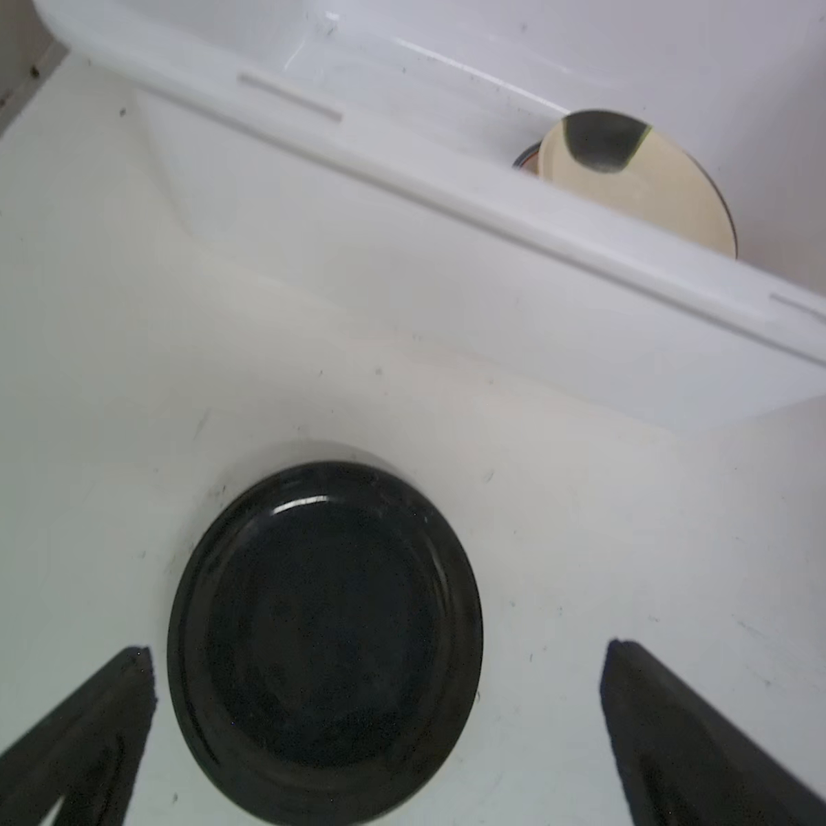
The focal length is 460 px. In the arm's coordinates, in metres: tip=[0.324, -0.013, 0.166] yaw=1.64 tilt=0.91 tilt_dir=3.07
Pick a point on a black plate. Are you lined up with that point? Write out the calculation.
Black plate: pixel (323, 658)
Going straight down, the gripper lands at: (324, 651)
Offset right in the picture ≈ 0.000 m
Offset up in the picture ≈ -0.003 m
Picture right, in the arm's axes = (cos(yaw), sin(yaw)) = (cos(1.64), sin(1.64)) = (-0.069, 0.998)
Picture up, in the arm's axes = (-sin(yaw), cos(yaw)) = (-0.998, -0.069)
Move = offset right × picture right + offset up × picture up = 0.000 × (-0.069, 0.998) + (-0.003) × (-0.998, -0.069) = (0.003, 0.000) m
Target = tip + move = (0.324, -0.013) + (0.003, 0.000) = (0.327, -0.013) m
Length of the move = √(0.003² + 0.000²) = 0.003 m
Lined up (within 0.02 m)? 0.003 < 0.02, so yes
